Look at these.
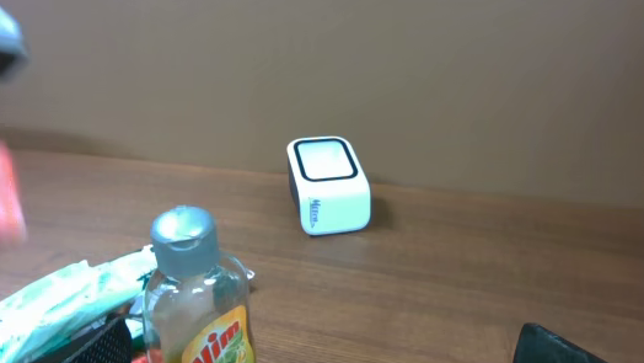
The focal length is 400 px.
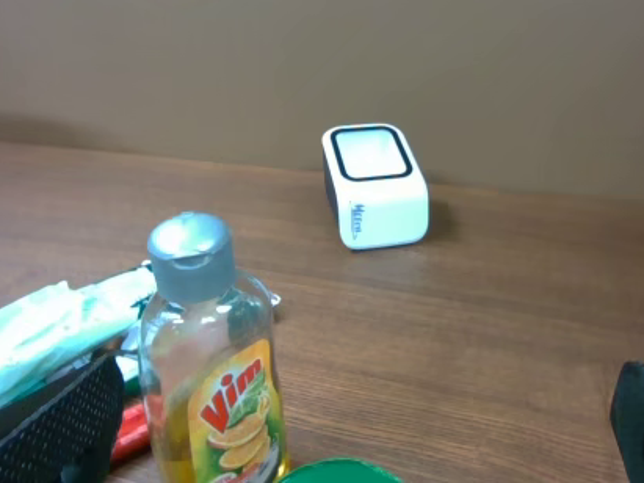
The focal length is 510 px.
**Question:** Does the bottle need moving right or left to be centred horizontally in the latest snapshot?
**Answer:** right

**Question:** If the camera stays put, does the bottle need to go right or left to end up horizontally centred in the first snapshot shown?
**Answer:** right

